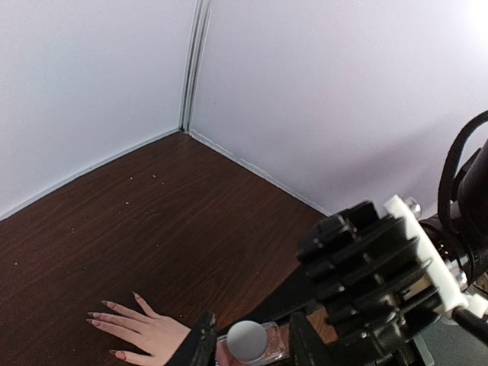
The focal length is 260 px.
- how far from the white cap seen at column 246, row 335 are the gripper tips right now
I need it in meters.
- 0.01 m
